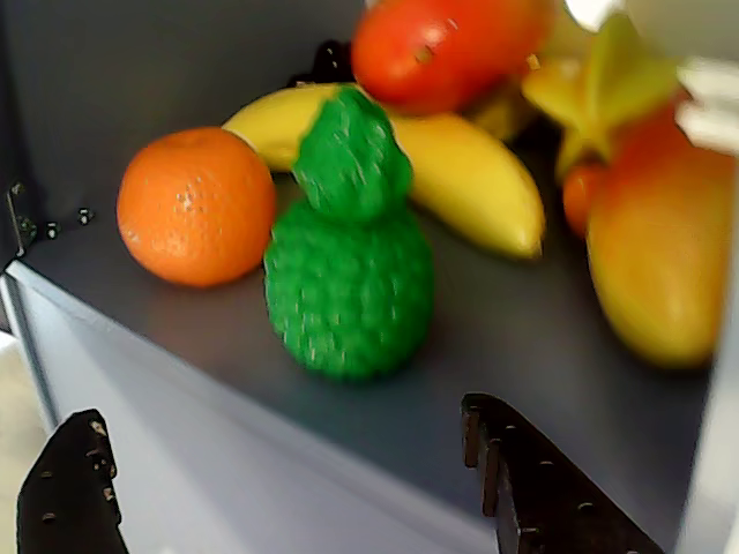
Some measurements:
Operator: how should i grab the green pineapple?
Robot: grip it gently around the body
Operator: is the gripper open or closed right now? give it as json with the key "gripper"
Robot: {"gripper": "open"}
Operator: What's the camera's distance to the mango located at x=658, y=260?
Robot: In camera coordinates, the mango located at x=658, y=260 has a depth of 17.8 cm.
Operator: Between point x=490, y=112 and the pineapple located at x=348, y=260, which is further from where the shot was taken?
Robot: Of the pineapple located at x=348, y=260 and point x=490, y=112, the one sitting further away is point x=490, y=112.
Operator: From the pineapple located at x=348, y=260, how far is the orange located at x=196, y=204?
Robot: A string stretched from the pineapple located at x=348, y=260 to the orange located at x=196, y=204 would measure 7.0 cm.
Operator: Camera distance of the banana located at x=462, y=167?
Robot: The range from the camera to the banana located at x=462, y=167 is 24.7 cm.
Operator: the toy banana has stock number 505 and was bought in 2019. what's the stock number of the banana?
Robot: the banana's stock number is 505.
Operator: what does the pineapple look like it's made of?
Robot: green plastic
